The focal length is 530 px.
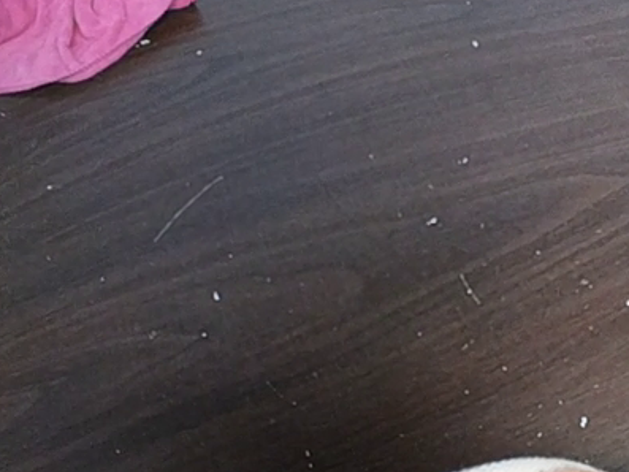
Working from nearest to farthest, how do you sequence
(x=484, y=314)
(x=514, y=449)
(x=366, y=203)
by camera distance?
(x=514, y=449)
(x=484, y=314)
(x=366, y=203)

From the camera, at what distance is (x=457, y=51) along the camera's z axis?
13.97 inches

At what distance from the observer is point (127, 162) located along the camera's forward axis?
1.084ft

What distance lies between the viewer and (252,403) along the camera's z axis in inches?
9.58

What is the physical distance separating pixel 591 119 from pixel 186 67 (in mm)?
284

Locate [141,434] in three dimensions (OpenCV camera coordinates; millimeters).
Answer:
(-87, 95, 240)

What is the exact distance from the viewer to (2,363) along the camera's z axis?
0.27m

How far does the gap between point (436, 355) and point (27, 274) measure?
243mm

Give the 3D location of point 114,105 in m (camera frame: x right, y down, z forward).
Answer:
(-0.144, -0.095, 0.361)

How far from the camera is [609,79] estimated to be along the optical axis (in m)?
0.33

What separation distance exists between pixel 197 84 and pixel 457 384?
0.859 feet

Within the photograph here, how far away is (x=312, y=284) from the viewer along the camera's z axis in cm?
27.2

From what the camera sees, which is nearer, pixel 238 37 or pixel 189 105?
pixel 189 105

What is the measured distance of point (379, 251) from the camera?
0.28 meters

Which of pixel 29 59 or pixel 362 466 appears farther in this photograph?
pixel 29 59

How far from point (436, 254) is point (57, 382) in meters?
0.21

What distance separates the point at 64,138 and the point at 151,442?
0.23 meters

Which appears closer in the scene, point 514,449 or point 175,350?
point 514,449

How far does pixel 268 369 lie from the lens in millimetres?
251

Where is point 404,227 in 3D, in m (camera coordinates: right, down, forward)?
(0.048, -0.005, 0.284)

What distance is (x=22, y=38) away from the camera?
41.2cm

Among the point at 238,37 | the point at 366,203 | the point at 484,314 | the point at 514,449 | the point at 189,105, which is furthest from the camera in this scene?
the point at 238,37

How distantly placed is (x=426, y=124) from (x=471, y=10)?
5.26 inches
